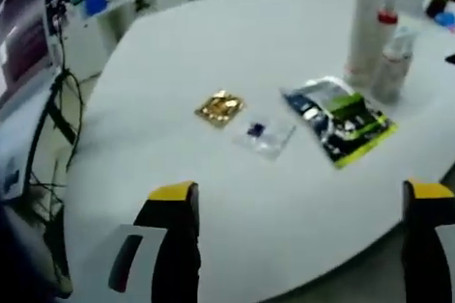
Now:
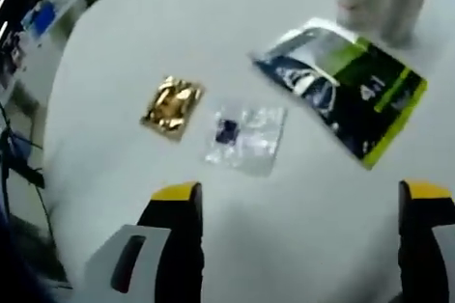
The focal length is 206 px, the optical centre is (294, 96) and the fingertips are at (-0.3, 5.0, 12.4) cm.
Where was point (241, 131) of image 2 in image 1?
[264, 131]
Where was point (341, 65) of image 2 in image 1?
[337, 106]
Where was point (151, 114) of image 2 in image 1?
[204, 109]
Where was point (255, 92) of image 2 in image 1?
[279, 112]
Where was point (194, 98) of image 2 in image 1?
[238, 108]
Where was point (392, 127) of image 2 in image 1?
[361, 148]
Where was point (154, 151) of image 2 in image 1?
[200, 134]
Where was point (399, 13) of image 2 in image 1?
[384, 78]
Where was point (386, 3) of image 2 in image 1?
[378, 70]
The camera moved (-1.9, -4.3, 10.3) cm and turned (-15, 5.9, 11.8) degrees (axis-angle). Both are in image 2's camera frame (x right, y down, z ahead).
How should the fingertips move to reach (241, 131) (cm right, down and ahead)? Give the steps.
In image 1: (264, 131)
Lens distortion: small
Without the rotation = (264, 131) rotated by (15, -5.9, -11.8) degrees = (245, 85)
Shift in y = 85 - 131 = -46 px
Pixels from centre = 85 - 96 = -11 px
Depth = (focal length * move down - pixels from centre * move ahead) / shift = (206 * (-4.3) - (-11) * 10.3) / (-46) = (-885.8 - (-113.3)) / (-46) = -772.5 / (-46) = 16.8 cm
Right of the camera ≈ -4.4 cm
Down from the camera ≈ 3.0 cm
Offset = (right, down, depth) - fingertips = (-4.4, 3.0, 16.8) - (-0.3, 5.0, 12.4) = (-4.1, -2.0, 4.4) cm
Between the fingers? no
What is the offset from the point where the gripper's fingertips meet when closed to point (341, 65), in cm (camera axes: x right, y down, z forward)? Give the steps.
In image 1: (337, 106)
Lens distortion: small
Without the rotation = (337, 106) rotated by (15, -5.9, -11.8) degrees = (312, 45)
Shift in x = 312 - 341 = -29 px
Pixels from centre = 312 - 294 = 18 px
Depth = (focal length * move right - pixels from centre * move ahead) / shift = (206 * (-1.9) - 18 * 10.3) / (-29) = (-391.4 - 185.4) / (-29) = -576.8 / (-29) = 19.9 cm
Right of the camera ≈ 4.7 cm
Down from the camera ≈ -3.1 cm
Offset = (right, down, depth) - fingertips = (4.7, -3.1, 19.9) - (-0.3, 5.0, 12.4) = (5.0, -8.1, 7.5) cm
Between the fingers? no
